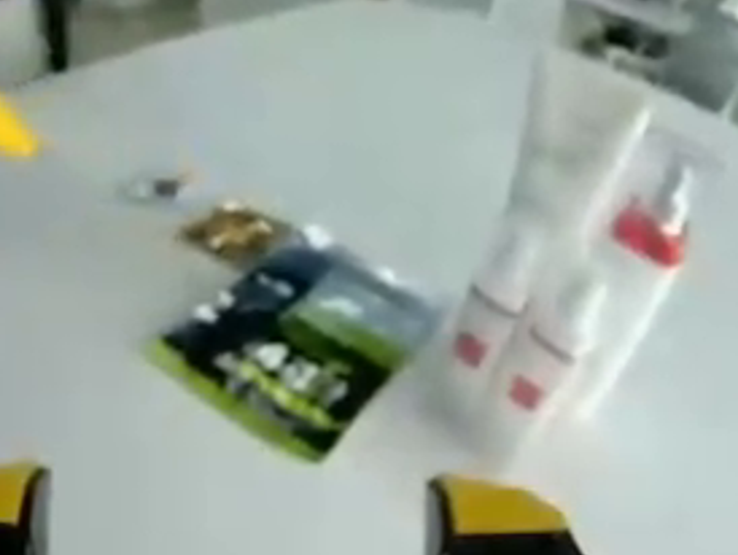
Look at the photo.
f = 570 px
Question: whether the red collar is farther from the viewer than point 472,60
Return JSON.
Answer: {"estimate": false}

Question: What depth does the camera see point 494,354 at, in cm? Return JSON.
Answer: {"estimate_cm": 26.3}

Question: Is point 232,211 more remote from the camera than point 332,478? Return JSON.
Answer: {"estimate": true}

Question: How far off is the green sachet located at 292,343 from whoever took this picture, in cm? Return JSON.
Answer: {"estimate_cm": 32.0}

